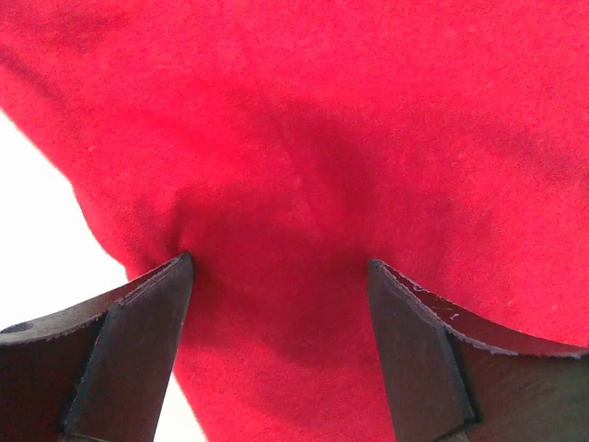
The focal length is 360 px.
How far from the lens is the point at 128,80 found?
0.410 feet

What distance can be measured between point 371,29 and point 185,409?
0.186 m

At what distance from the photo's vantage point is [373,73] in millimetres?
128

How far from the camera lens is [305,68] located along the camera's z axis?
0.413 feet

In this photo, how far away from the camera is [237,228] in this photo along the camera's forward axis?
140 mm

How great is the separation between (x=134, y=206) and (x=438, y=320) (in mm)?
110

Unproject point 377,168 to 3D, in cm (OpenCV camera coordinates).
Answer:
(3.2, -2.1, 13.7)

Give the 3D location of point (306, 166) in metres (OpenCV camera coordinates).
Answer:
(0.005, -0.021, 0.135)

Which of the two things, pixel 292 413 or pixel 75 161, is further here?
pixel 292 413

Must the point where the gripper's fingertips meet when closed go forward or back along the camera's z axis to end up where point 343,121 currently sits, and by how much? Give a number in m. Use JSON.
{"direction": "back", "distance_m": 0.018}

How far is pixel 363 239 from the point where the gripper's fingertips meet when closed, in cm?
3.6

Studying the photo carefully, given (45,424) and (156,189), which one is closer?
(45,424)

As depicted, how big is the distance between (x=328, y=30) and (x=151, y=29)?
60 millimetres

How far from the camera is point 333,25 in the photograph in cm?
12.3

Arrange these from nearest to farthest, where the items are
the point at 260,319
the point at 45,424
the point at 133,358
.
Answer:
the point at 45,424 < the point at 133,358 < the point at 260,319

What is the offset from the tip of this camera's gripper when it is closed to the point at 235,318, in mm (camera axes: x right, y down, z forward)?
(-19, 22, 2)

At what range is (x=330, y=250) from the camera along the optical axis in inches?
5.68

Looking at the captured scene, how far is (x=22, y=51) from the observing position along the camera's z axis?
121 mm

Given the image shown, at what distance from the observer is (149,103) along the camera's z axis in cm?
12.7

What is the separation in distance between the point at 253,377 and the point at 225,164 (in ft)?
0.308

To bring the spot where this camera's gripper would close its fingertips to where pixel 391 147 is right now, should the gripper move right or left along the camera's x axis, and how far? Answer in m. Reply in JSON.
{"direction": "right", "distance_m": 0.043}

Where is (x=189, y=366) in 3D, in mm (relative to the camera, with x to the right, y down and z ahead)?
(-46, 63, 158)

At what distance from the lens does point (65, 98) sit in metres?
0.125

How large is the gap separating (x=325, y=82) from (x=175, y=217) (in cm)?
7.4

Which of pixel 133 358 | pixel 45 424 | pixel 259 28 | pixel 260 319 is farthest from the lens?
pixel 260 319

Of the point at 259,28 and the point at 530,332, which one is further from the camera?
the point at 530,332
